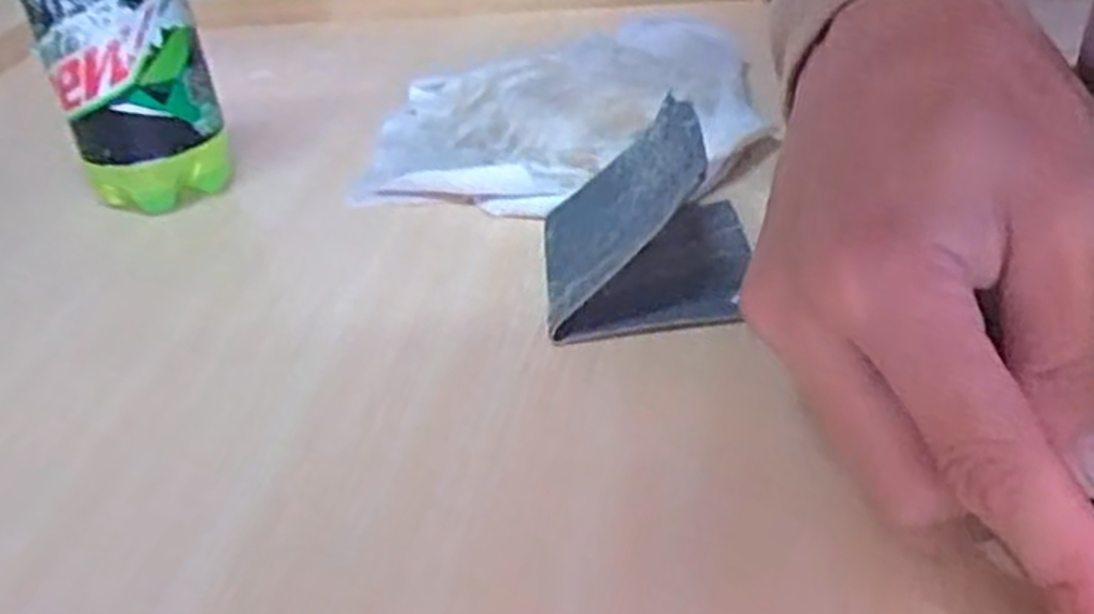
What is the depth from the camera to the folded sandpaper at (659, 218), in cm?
34.7
